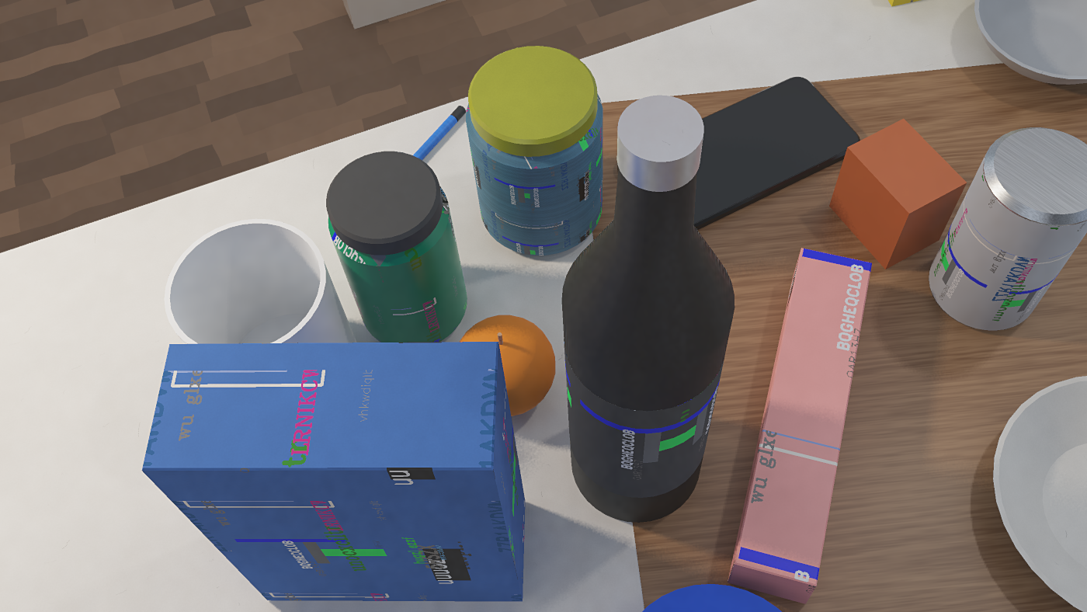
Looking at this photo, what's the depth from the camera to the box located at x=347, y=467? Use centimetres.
43.2 centimeters
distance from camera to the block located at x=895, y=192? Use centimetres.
64.8 centimeters
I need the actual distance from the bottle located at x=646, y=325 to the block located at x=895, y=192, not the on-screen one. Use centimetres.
27.9 centimeters
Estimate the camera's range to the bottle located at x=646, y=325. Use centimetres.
44.0 centimeters
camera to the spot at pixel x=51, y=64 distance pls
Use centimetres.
208.4 centimeters
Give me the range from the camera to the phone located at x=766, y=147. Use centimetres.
73.8 centimeters
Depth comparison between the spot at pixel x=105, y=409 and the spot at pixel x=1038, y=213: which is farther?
The spot at pixel x=105, y=409
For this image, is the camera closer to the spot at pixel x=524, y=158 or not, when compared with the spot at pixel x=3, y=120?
Yes
